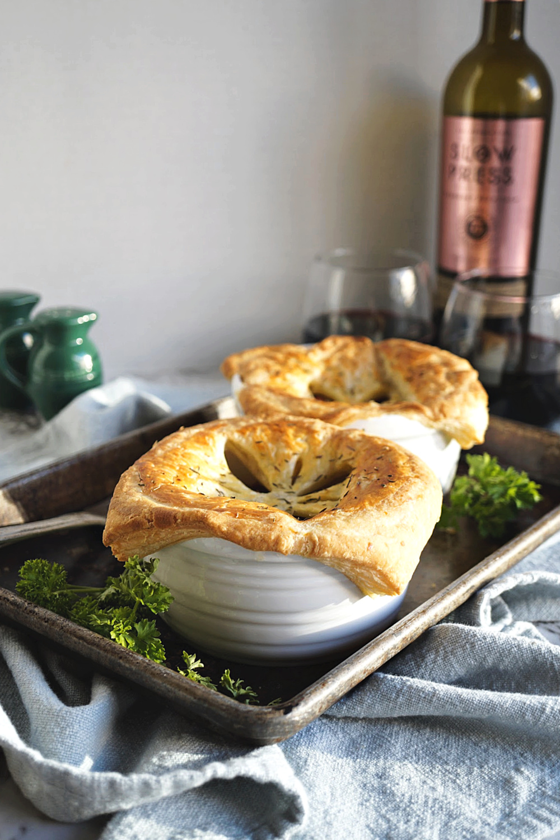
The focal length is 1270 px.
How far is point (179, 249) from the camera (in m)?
0.99
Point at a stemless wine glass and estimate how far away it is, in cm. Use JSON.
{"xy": [368, 296], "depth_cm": 88.1}
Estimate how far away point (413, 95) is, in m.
1.05
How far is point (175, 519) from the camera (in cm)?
55.8
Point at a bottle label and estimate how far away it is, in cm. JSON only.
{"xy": [489, 194], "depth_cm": 91.9}
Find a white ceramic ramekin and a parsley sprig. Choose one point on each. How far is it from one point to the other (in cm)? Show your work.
White ceramic ramekin: pixel (266, 605), depth ~ 55.7 cm
Parsley sprig: pixel (119, 613), depth ~ 56.7 cm
Offset across the image ~ 6.6 cm
Depth offset = 56.7 - 55.7 = 1.0 cm
Straight-line distance = sqrt(offset across the image**2 + depth offset**2) = sqrt(6.6**2 + 1.0**2) = 6.7 cm
